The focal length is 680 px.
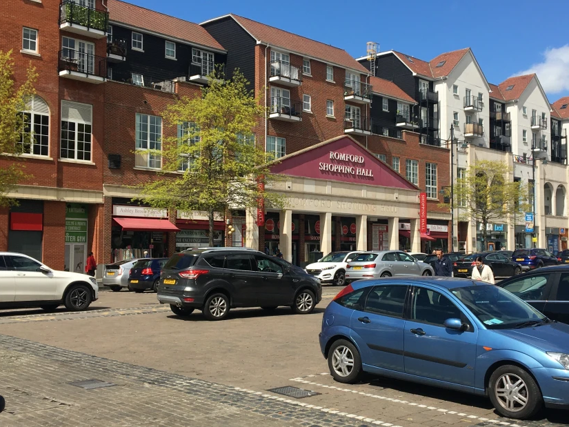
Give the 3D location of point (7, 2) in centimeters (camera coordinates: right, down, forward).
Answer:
(-1297, -990, 3271)

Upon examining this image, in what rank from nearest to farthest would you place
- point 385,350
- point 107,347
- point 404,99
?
1. point 385,350
2. point 107,347
3. point 404,99

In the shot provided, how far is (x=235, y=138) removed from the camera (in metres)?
33.9

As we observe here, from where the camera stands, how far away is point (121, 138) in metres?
36.5

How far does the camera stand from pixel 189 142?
36186 mm

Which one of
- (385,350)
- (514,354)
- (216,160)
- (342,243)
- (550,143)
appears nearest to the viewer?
(514,354)

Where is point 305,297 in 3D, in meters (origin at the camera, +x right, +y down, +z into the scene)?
(0.57, 2.30, 18.64)

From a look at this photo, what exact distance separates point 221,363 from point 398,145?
44746 mm

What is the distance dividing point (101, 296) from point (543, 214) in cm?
5512

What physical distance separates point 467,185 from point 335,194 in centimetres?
1598

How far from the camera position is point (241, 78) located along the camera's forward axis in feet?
134

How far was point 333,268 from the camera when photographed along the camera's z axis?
102ft

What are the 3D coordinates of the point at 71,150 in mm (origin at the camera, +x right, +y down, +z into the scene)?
(-10616, -3138, 34718)

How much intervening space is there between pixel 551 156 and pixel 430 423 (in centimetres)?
7642

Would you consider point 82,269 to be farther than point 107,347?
Yes

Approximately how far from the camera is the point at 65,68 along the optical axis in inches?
1352

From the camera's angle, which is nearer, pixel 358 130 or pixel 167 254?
pixel 167 254

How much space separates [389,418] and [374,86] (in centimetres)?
5152

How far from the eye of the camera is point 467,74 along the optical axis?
65.5m

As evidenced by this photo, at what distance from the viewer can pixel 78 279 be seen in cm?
1936

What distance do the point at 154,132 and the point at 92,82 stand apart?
4.45m

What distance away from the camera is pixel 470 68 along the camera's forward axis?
6595cm
